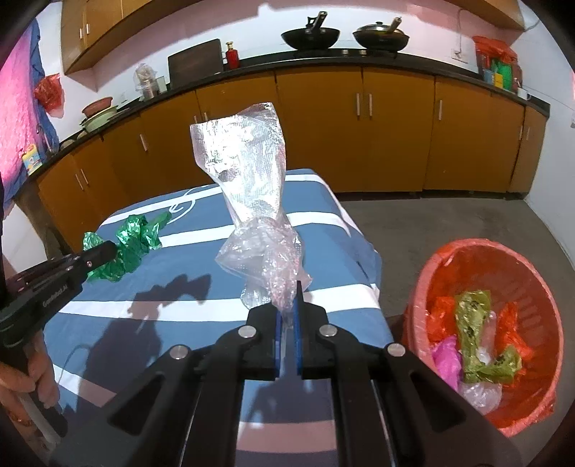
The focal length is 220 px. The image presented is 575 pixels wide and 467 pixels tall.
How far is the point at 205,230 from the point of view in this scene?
334mm

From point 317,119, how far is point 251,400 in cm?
102.0

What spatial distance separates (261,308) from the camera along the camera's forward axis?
0.091 m

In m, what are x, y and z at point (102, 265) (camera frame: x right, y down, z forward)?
(-0.163, 0.027, 0.145)

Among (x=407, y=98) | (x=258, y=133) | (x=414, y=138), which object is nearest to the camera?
(x=258, y=133)

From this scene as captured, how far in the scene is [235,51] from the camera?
1033 mm

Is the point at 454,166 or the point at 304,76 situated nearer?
the point at 304,76

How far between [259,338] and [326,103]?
1.009m

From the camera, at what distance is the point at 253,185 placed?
5.63 inches

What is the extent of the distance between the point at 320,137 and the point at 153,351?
40.02 inches

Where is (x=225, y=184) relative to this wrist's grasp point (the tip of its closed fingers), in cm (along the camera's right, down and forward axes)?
(-4.3, -7.1, 1.6)

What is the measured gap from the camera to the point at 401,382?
0.158ft

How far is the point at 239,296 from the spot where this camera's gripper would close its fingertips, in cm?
12.1

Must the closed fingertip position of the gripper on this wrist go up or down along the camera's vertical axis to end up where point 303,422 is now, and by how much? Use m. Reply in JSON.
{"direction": "down", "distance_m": 0.112}

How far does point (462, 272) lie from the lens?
25.4 cm

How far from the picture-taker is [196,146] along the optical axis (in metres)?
0.155

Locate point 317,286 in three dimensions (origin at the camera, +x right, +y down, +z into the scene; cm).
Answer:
(3.3, 5.5, 22.8)

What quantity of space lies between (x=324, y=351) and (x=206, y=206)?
1.215 ft

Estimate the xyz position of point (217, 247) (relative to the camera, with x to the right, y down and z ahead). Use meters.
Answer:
(-0.096, 0.019, 0.299)

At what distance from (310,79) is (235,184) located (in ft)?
2.976

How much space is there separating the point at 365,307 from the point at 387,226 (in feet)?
3.014

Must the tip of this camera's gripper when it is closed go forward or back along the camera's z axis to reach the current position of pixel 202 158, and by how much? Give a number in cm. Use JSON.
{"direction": "forward", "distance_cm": 2.2}

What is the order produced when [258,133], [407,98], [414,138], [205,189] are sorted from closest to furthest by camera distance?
[258,133]
[205,189]
[407,98]
[414,138]

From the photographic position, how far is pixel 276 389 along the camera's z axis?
0.501 feet

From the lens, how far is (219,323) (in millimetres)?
210

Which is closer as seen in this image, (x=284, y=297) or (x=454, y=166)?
(x=284, y=297)
